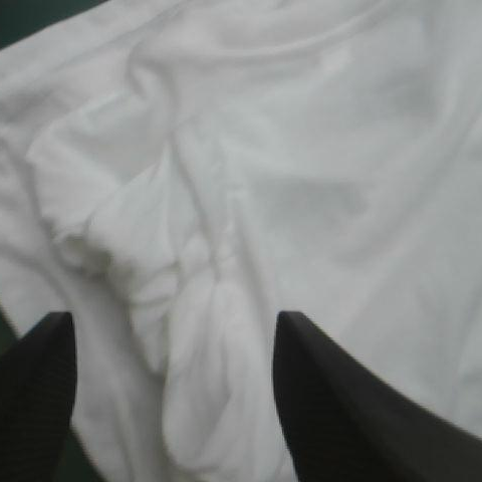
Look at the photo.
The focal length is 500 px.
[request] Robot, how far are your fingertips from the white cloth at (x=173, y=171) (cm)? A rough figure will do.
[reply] 13 centimetres
